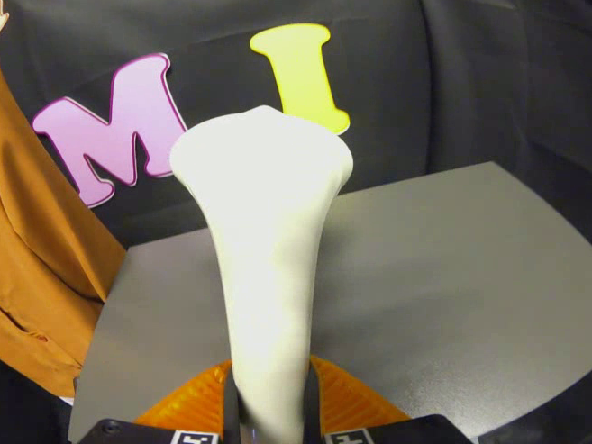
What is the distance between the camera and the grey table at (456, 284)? Close to 0.212 metres.
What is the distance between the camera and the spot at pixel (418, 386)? Close to 0.151 metres.
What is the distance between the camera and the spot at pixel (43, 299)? Close to 0.221 metres.
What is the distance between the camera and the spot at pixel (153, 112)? Close to 0.534 metres.
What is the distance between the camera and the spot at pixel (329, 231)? Close to 0.309 metres.
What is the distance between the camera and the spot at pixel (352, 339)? Close to 0.197 metres.
